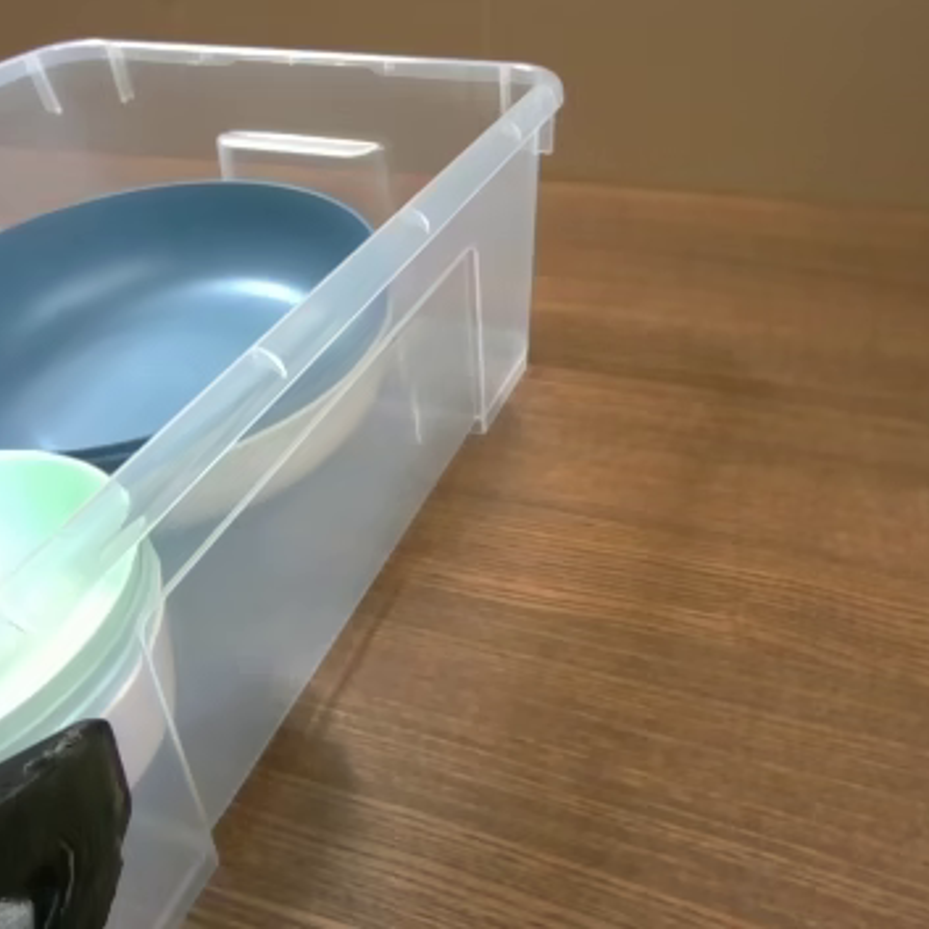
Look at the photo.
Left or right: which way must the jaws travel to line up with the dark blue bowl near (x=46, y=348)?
Left.
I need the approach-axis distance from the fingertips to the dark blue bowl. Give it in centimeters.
Roughly 30.5 cm.
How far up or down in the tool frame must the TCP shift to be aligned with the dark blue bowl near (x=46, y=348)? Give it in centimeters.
Down 4.9 cm.
